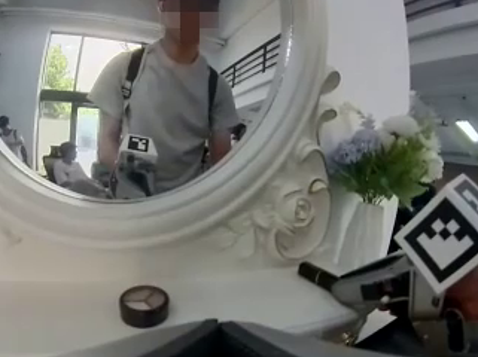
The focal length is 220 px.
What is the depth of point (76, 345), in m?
0.154
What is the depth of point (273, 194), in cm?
30.8
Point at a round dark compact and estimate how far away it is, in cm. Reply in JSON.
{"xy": [143, 305], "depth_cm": 19.6}
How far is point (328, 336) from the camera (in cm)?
23.7
